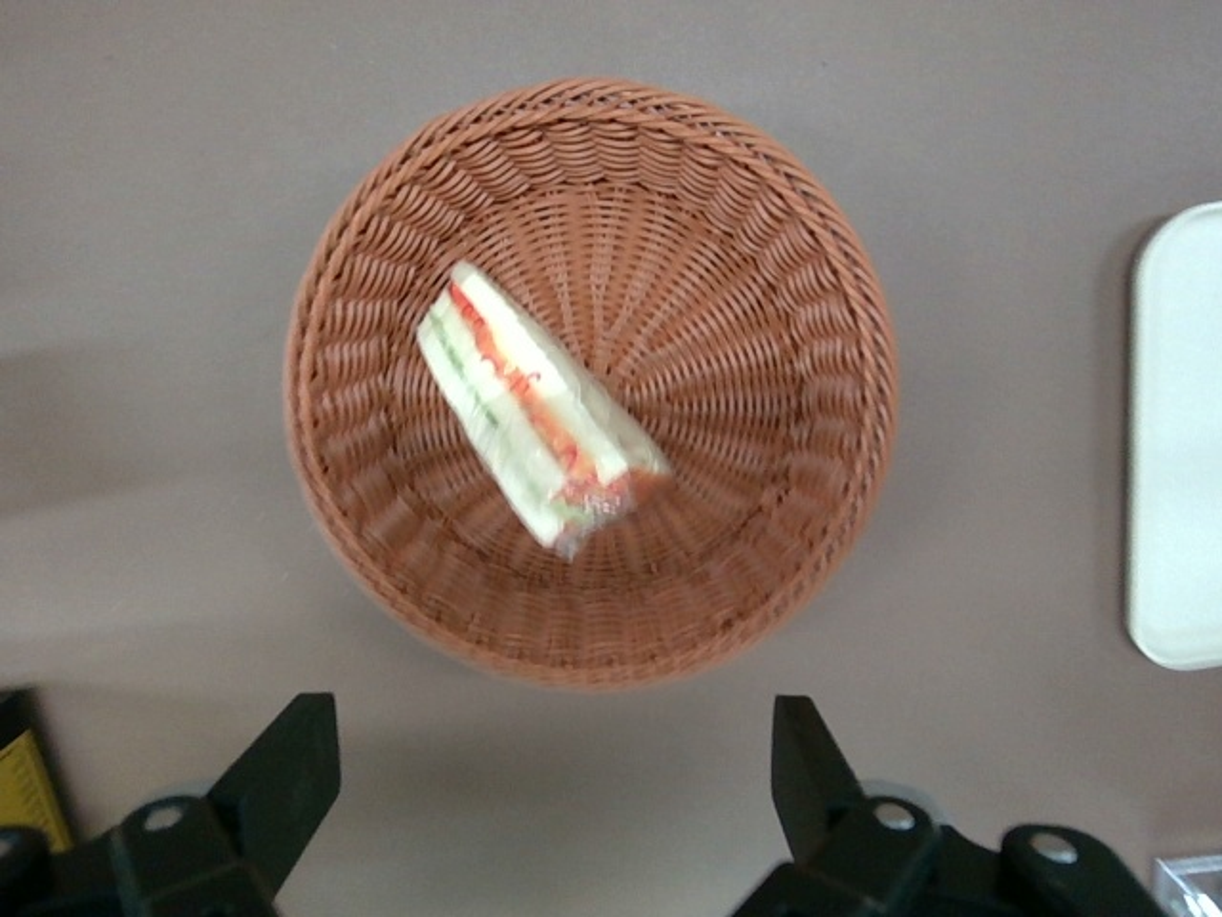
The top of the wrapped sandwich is 13.2cm above the table.
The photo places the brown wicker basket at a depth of 37.8cm.
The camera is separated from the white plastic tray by 42.2cm.
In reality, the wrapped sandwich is 5.7cm wide.
